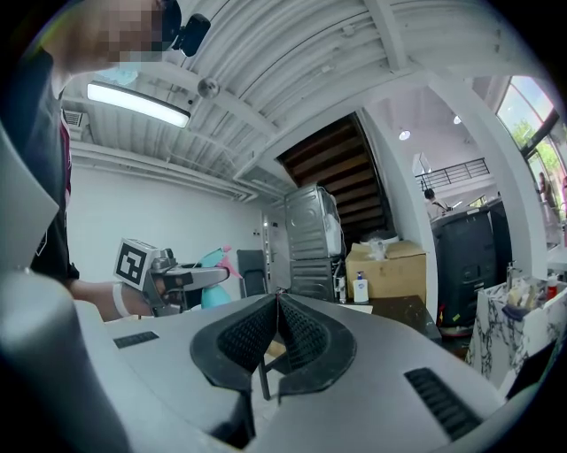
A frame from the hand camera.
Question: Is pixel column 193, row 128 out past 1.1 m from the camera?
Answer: yes

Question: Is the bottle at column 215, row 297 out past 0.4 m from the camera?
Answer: no

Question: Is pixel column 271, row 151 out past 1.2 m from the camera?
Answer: yes

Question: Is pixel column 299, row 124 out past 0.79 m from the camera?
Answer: yes

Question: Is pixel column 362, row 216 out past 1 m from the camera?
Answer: yes

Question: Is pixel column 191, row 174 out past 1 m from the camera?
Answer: yes

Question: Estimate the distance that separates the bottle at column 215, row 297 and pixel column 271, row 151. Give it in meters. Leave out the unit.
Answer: 1.96

